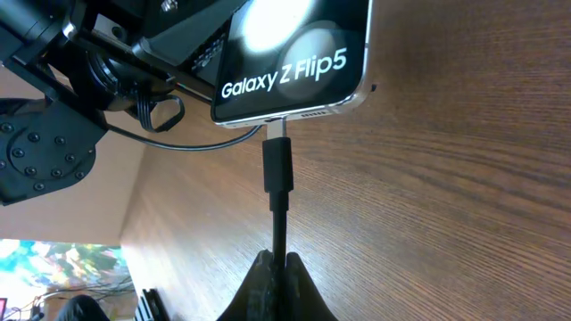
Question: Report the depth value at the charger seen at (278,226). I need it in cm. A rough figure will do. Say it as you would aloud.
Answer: ten centimetres

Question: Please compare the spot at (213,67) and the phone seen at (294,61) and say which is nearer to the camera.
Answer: the phone seen at (294,61)

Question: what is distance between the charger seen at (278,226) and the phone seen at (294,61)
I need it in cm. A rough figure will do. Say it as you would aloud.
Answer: six centimetres

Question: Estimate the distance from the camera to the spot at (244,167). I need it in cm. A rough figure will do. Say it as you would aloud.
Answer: thirty-nine centimetres

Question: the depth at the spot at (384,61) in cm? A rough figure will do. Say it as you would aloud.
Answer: twenty-five centimetres

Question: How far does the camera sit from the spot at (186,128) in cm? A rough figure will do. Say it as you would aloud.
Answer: fifty-nine centimetres

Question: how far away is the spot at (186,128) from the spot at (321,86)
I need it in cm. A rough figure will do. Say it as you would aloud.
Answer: fifty-four centimetres

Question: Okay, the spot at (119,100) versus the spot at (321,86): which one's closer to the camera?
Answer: the spot at (321,86)

